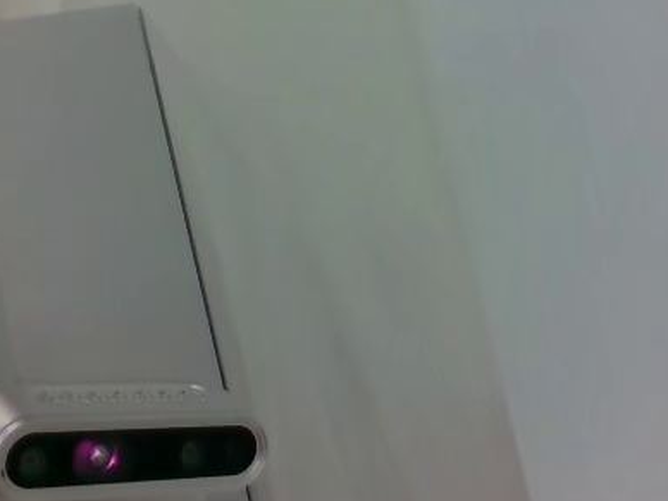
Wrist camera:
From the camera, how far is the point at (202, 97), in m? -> 1.659
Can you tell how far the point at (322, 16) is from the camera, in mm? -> 1247
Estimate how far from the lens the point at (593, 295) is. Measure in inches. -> 26.1
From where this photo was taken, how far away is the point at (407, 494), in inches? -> 50.7
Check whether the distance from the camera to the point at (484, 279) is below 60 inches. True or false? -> True.
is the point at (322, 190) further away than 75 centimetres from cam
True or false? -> True.
